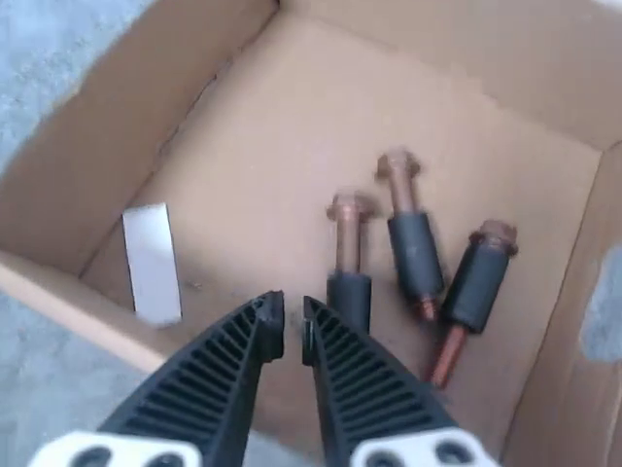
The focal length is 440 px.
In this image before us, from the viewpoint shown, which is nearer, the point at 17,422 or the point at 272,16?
the point at 17,422

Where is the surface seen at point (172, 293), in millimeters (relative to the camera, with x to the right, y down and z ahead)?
(-60, 24, 178)

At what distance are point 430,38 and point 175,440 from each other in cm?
20.2

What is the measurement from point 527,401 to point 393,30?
17.8cm

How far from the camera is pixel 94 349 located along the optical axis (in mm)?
172

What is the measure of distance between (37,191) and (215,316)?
77 mm

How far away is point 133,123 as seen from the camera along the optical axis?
16.8 cm

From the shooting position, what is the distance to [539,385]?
0.567ft

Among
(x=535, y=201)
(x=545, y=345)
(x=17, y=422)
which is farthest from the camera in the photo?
(x=535, y=201)

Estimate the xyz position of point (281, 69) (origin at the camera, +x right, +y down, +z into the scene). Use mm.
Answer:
(-19, -81, 218)

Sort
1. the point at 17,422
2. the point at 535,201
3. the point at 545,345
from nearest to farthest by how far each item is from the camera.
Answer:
the point at 17,422 < the point at 545,345 < the point at 535,201

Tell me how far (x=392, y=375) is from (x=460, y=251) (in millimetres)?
113

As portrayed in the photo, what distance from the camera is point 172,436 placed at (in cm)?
8.0

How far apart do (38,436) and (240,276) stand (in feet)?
0.306

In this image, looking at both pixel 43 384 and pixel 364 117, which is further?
pixel 364 117

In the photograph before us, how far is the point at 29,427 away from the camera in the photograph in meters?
0.161

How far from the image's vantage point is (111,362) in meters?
0.171

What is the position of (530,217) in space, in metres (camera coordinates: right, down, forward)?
(0.099, -0.008, 0.207)

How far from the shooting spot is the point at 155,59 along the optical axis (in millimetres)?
163

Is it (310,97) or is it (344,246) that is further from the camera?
(310,97)

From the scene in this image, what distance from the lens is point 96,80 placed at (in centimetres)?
14.1

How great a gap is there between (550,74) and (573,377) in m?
0.130

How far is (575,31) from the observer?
176 mm
